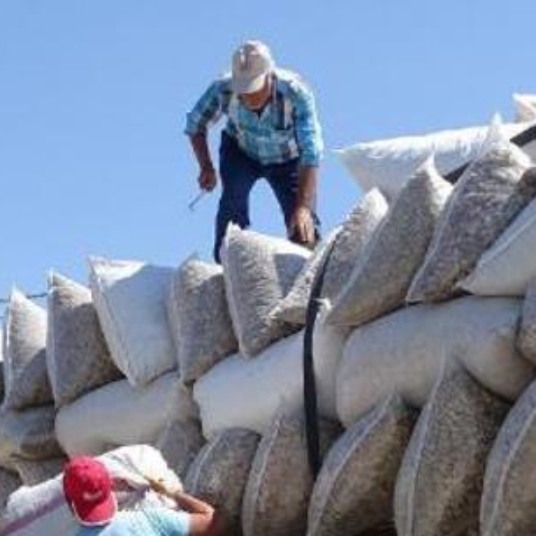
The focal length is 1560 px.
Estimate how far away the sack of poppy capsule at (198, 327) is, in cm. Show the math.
Endpoints: (187, 258), (210, 369)
Real size ≈ 32.7 cm
Size in the image = sqrt((210 - 187)^2 + (369 - 258)^2) = 113 px
Depth = focal length * real size / size in the image = 1560 * 32.7 / 113 = 451.4 cm
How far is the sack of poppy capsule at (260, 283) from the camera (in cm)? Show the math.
Endpoints: (249, 229), (249, 356)
Real size ≈ 35.3 cm
Size in the image = 356 - 229 = 127 px
Depth = focal length * real size / size in the image = 1560 * 35.3 / 127 = 433.6 cm
